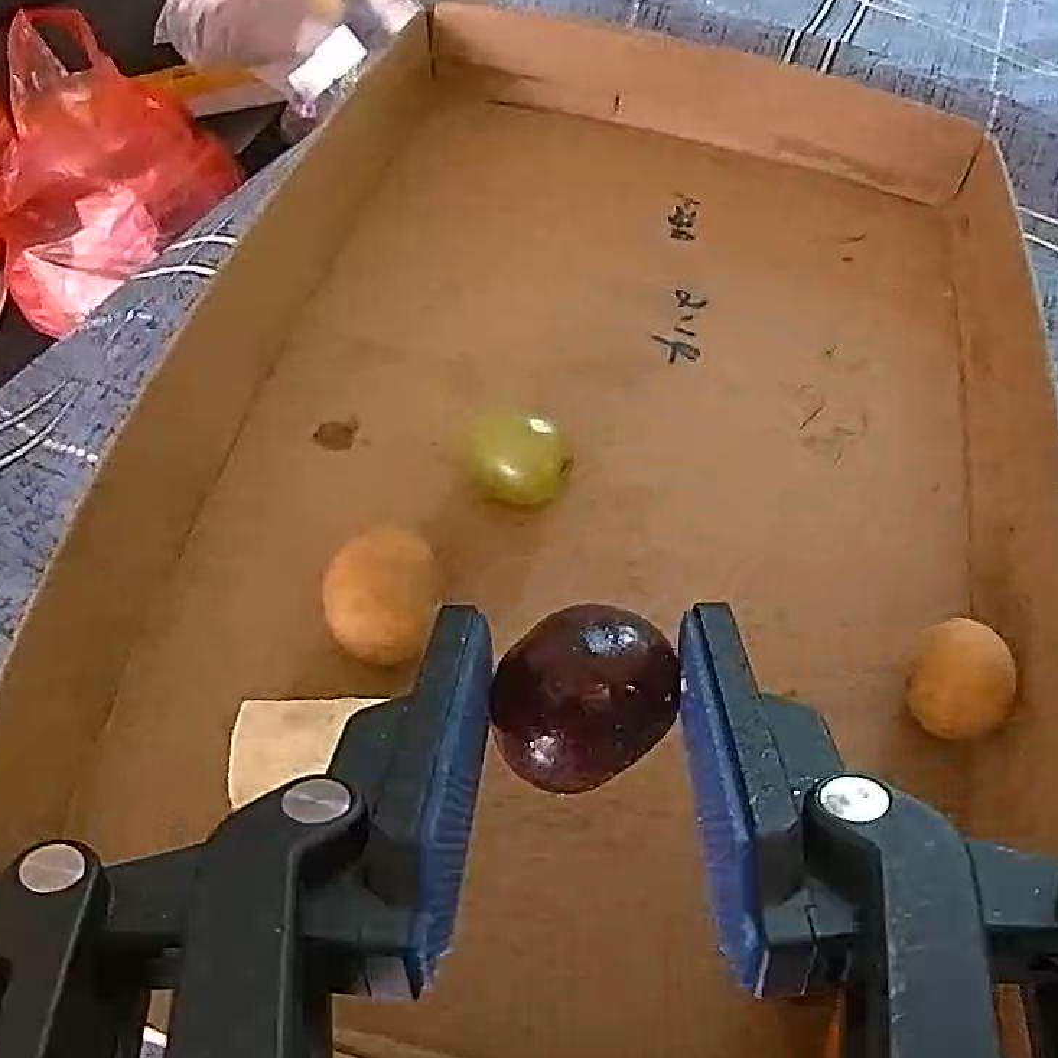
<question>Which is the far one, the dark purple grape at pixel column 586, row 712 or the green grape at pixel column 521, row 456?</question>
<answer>The farther one is the green grape.</answer>
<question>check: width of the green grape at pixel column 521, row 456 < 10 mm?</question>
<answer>no</answer>
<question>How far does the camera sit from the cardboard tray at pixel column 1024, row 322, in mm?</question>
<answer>The cardboard tray at pixel column 1024, row 322 sits about 232 mm away.</answer>
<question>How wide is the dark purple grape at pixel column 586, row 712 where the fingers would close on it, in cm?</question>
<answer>roughly 2.9 cm</answer>
